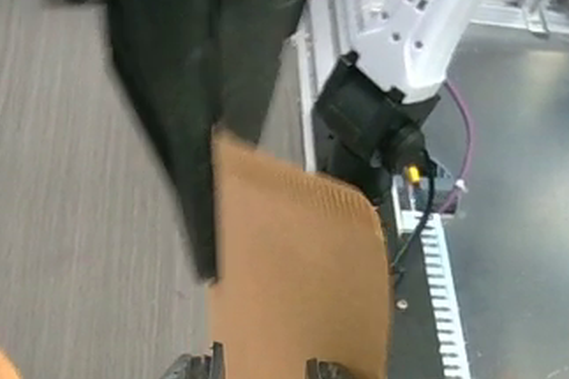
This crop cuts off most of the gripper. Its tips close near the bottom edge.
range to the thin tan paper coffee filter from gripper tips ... 0.019 m
